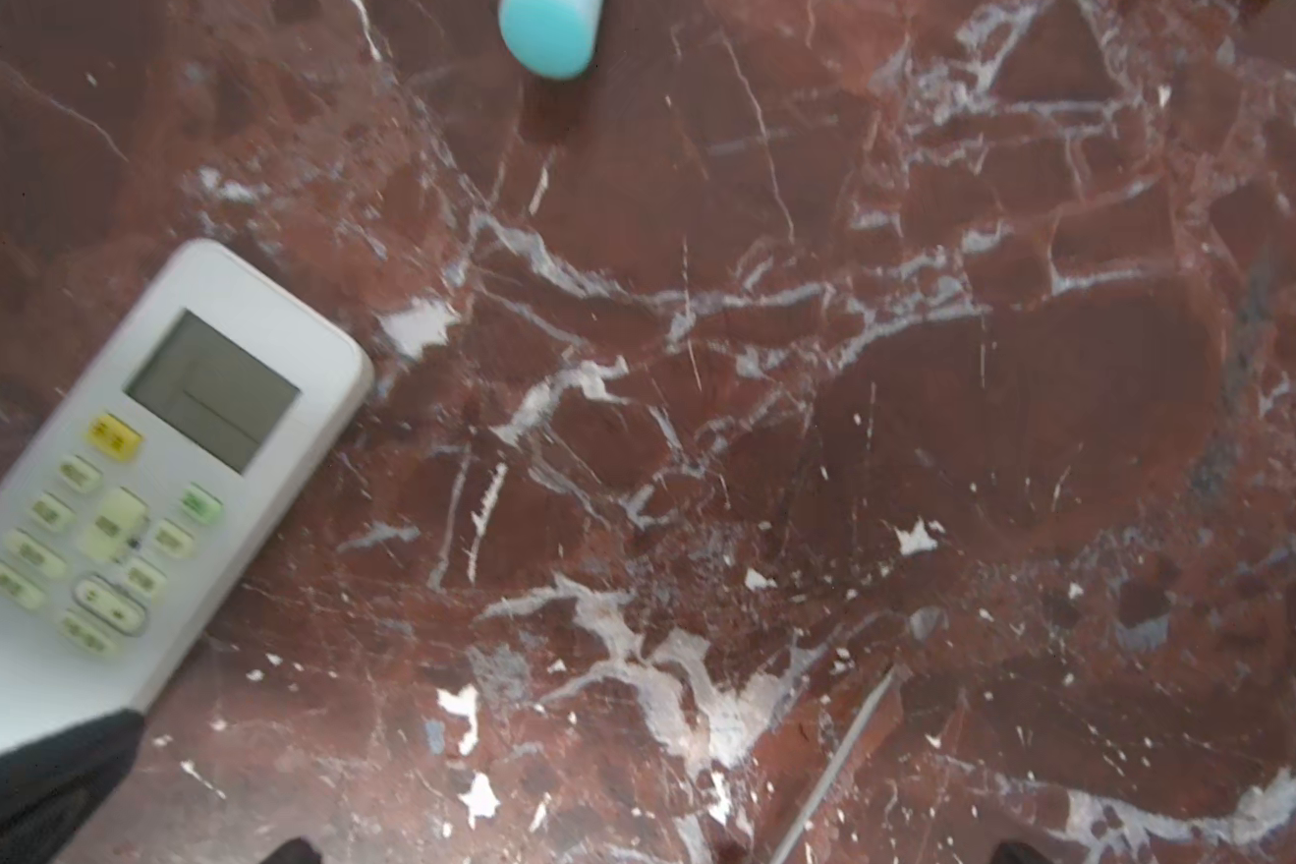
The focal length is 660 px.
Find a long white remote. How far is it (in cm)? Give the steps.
Position in the image: (44, 633)
Edges: (20, 457), (216, 608)
Size in pixels = √((216 - 20)² + (608 - 457)²) = 247 px
Real size ≈ 6.0 cm
Distance = focal length · real size / size in pixels = 660 · 6.0 / 247 = 16.0 cm
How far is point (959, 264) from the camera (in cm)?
20.9
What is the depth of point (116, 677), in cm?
16.3
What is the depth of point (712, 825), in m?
0.185
